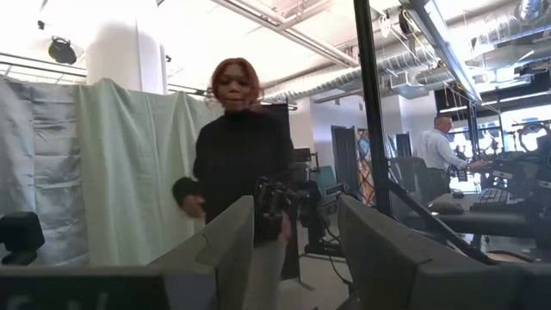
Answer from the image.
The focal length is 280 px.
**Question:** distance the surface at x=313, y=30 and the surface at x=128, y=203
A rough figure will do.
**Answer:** The actual distance between the surface at x=313, y=30 and the surface at x=128, y=203 is close to 3.1 m.

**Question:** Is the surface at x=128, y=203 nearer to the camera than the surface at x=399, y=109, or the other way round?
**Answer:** Looking at the surface at x=399, y=109 and the surface at x=128, y=203, the camera sits closer to the surface at x=128, y=203.

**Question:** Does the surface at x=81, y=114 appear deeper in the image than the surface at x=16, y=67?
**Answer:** No.

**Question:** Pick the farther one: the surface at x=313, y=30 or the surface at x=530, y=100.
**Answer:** Ranking the surface at x=313, y=30 and the surface at x=530, y=100 by depth, the farther comes out as the surface at x=530, y=100.

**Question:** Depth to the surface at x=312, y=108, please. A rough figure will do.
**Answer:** From the lens, the surface at x=312, y=108 is about 5.2 m away.

